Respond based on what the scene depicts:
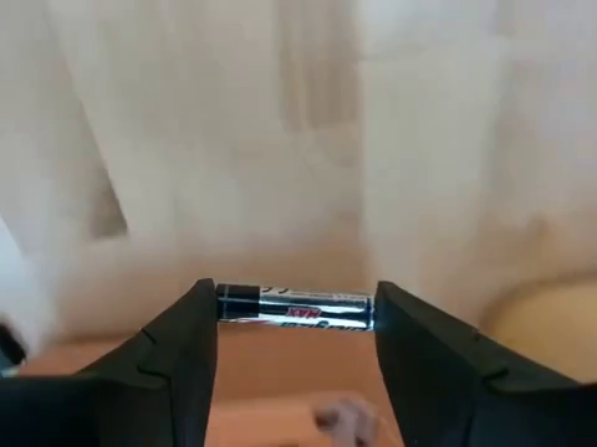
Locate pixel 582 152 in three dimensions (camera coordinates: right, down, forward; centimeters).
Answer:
(10.6, -2.7, 16.1)

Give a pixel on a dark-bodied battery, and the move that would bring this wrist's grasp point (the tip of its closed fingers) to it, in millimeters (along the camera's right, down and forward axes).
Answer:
(296, 308), offset (-1, 2, -9)

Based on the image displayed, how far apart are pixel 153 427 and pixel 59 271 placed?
0.135m

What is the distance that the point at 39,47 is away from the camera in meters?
0.117

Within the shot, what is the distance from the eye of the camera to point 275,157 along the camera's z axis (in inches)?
5.76

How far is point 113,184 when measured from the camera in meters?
0.144

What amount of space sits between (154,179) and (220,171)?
2.5 centimetres

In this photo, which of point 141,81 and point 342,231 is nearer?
point 141,81

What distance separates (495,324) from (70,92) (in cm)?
19.9

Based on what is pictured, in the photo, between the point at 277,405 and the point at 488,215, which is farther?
the point at 488,215

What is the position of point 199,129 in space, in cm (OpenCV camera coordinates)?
(-3.5, -3.3, 13.7)

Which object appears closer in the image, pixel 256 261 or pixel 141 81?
pixel 141 81

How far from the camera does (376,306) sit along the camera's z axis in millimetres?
101

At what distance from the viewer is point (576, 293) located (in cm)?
17.9

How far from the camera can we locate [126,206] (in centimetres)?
14.9

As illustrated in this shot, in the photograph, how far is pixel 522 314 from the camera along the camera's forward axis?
182mm

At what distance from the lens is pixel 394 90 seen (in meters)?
0.139

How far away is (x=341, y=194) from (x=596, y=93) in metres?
0.094
